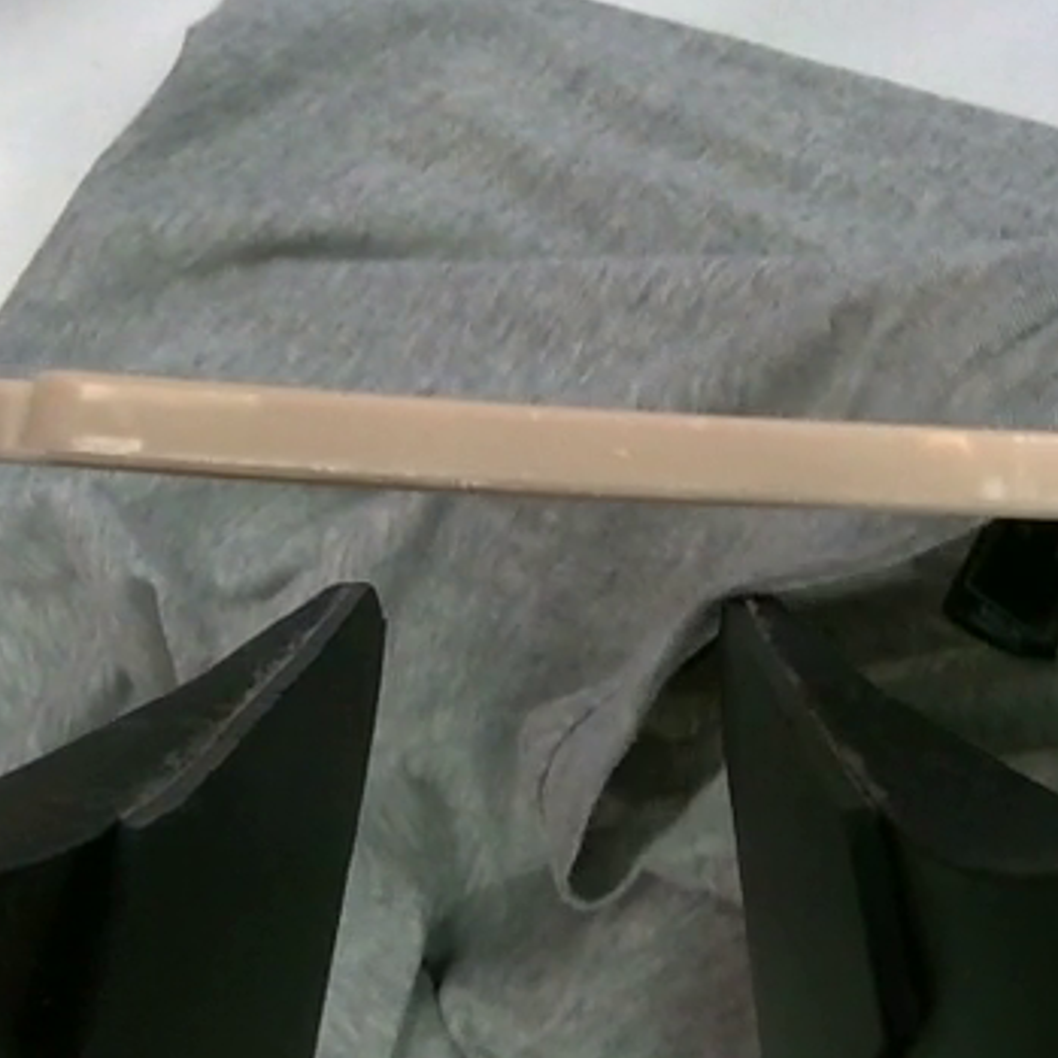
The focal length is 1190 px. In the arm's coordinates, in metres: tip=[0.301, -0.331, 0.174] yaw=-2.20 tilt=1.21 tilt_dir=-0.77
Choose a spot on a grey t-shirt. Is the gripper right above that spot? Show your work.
Grey t-shirt: pixel (413, 174)
Going straight down, the gripper lands at: (545, 607)
Gap right in the image ≈ -0.001 m
Gap up in the image ≈ 0.120 m
Image right, in the arm's axes = (cos(yaw), sin(yaw)) = (cos(-2.20), sin(-2.20)) = (-0.589, -0.808)
Image up, in the arm's axes = (-sin(yaw), cos(yaw)) = (0.808, -0.589)
Move = gap right * image right + gap up * image up = -0.001 * (-0.589, -0.808) + 0.120 * (0.808, -0.589) = (0.098, -0.070) m
New position = tip + move = (0.301, -0.331) + (0.098, -0.070) = (0.399, -0.401) m
Length of the move = sqrt(0.098^2 + (-0.070)^2) = 0.120 m
Lined up (within 0.02 m)? 0.120 >= 0.02, so no
